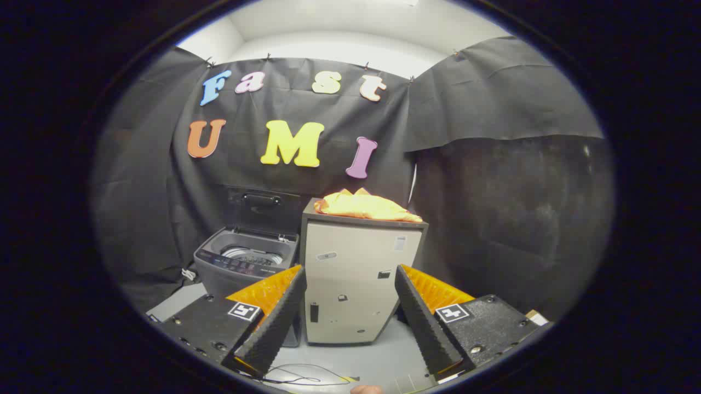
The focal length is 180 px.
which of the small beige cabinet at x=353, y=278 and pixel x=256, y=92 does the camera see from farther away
pixel x=256, y=92
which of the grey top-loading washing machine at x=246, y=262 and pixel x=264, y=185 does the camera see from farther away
pixel x=264, y=185
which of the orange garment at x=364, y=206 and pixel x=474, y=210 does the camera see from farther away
pixel x=474, y=210
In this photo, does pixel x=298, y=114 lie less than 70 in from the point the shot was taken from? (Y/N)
Y
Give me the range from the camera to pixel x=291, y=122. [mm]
roughly 934 mm
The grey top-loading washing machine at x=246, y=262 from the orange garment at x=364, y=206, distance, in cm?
roughly 45.5 cm
